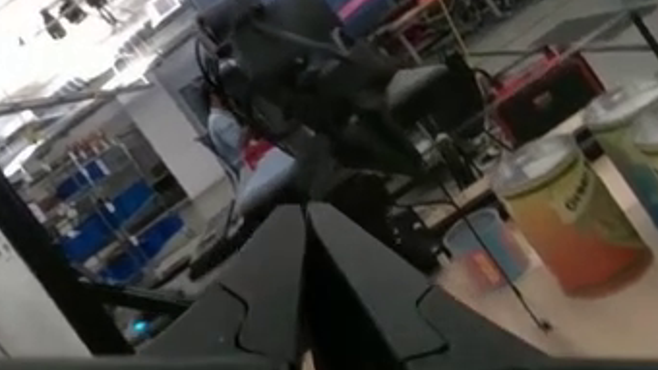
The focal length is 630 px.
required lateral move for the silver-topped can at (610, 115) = right
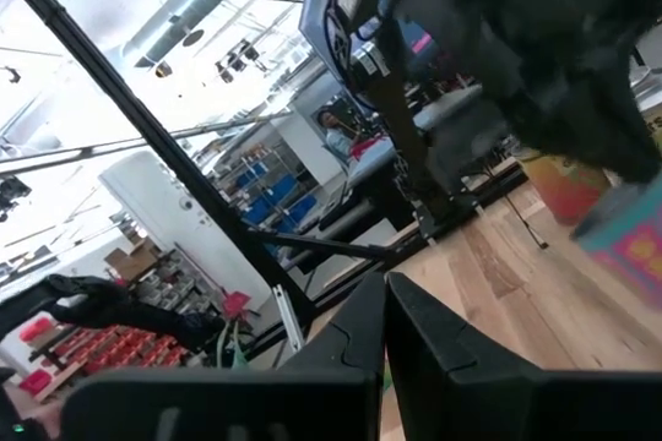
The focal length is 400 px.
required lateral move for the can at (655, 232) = right
